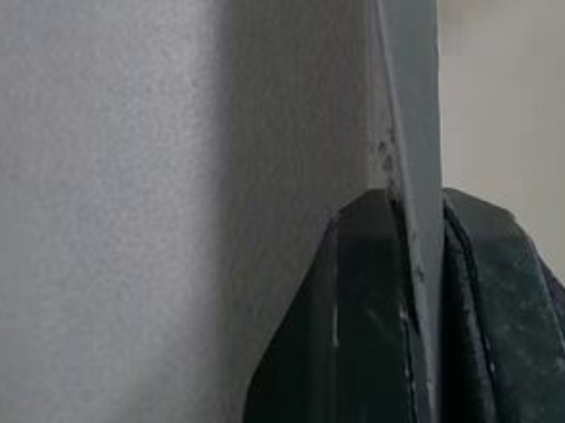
Question: How long would a straight line from the spot at <203, 291> to the spot at <420, 182> be, in millimeters?
Answer: 42

Question: Give an estimate of the distance between the spot at <504, 56> and the spot at <77, 146>. Report lengths in millimeters.
Answer: 70

Question: What's the depth to the spot at <203, 291>, in millimeters?
Answer: 109

Question: In three-dimensional space, how far apart are the spot at <278, 224> and the spot at <458, 245>, in millimeters?
Answer: 42

